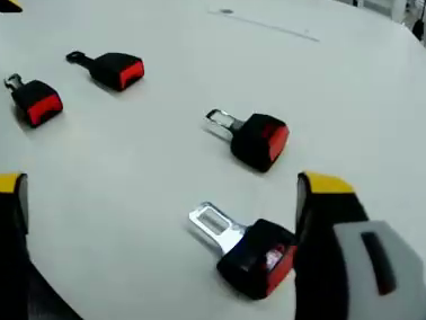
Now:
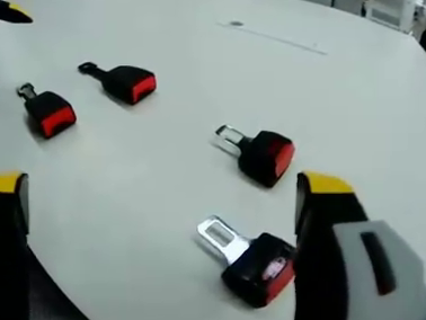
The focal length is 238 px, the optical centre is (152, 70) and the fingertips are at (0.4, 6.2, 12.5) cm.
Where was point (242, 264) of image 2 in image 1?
[238, 253]
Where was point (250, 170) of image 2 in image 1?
[243, 155]
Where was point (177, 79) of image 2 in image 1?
[166, 65]
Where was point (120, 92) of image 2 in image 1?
[107, 79]
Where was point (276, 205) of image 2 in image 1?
[272, 191]
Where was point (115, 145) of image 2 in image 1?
[103, 133]
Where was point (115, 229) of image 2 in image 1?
[105, 219]
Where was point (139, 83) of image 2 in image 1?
[126, 70]
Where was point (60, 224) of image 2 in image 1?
[49, 217]
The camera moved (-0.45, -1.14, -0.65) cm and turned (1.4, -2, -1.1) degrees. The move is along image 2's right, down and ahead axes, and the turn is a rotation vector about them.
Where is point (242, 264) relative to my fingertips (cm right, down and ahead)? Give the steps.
In image 1: (238, 253)
Lens distortion: too large to triangulate
Estimated depth ≈ 11.0 cm
Right of the camera ≈ 6.0 cm
Down from the camera ≈ 13.0 cm
Offset = (right, down, depth) - fingertips = (6.0, 13.0, 11.0) - (0.4, 6.2, 12.5) = (5.6, 6.8, -1.5) cm
Would closing now pinch that exact spot? no
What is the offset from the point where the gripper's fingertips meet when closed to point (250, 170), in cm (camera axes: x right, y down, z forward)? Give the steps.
In image 1: (243, 155)
Lens distortion: too large to triangulate
Estimated depth ≈ 19.9 cm
Right of the camera ≈ 9.4 cm
Down from the camera ≈ 9.6 cm
Offset = (right, down, depth) - fingertips = (9.4, 9.6, 19.9) - (0.4, 6.2, 12.5) = (9.0, 3.4, 7.4) cm
Would closing now pinch that exact spot? no
